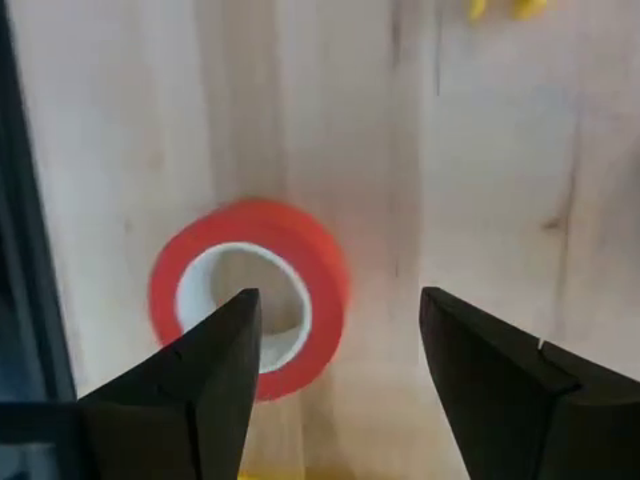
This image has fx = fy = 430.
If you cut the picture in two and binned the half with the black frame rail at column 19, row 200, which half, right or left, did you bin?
Left.
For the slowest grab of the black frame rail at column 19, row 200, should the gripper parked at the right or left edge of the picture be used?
Right.
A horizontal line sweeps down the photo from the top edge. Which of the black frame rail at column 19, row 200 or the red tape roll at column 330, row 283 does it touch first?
The black frame rail.
